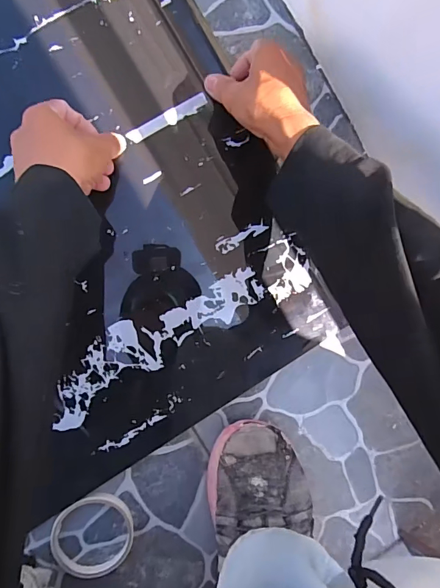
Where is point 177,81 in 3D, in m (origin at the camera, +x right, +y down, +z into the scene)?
(-0.044, -0.220, 0.438)

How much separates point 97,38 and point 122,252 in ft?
1.631

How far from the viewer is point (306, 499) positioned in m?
0.468

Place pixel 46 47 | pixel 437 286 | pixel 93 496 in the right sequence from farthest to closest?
pixel 93 496
pixel 46 47
pixel 437 286

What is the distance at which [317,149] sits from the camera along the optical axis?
13.48 inches

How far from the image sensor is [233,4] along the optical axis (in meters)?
0.452

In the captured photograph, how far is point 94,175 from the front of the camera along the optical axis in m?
0.357

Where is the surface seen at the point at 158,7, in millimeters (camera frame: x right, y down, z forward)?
(-63, -293, 432)

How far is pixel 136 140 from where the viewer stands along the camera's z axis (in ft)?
1.433

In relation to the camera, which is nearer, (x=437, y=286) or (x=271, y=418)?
(x=437, y=286)

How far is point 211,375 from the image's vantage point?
0.468m

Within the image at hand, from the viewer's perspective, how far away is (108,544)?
0.475 meters

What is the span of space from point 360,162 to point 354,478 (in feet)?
1.235

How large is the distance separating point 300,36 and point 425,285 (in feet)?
1.101

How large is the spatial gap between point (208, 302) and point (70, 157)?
0.669 ft

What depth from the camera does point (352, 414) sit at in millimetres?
510

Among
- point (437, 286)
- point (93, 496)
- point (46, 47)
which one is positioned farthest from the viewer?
point (93, 496)

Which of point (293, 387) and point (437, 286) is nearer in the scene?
point (437, 286)

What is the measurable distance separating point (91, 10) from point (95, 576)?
0.591m

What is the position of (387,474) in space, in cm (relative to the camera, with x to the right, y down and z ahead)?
(19.9, 21.4, 51.9)

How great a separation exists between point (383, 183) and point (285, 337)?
21.6cm

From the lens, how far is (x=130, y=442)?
45.8 centimetres

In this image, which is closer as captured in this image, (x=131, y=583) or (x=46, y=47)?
(x=46, y=47)
